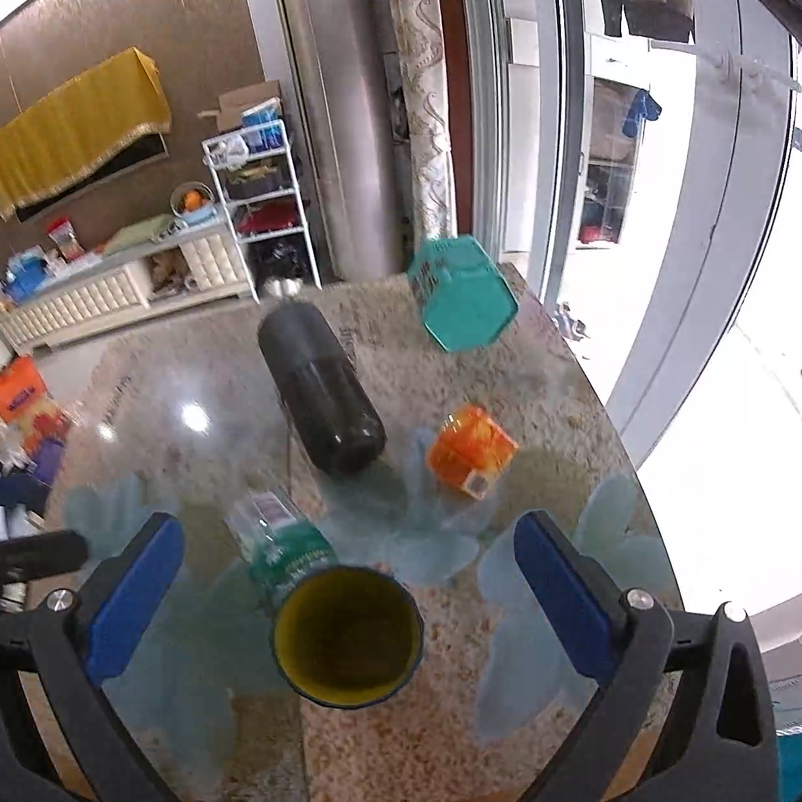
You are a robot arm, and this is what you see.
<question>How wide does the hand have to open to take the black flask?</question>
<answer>0.074 meters</answer>
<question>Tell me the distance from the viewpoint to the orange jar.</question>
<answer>0.284 meters</answer>
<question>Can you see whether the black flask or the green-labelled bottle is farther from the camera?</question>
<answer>the black flask</answer>
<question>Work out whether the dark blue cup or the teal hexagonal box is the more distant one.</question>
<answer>the teal hexagonal box</answer>
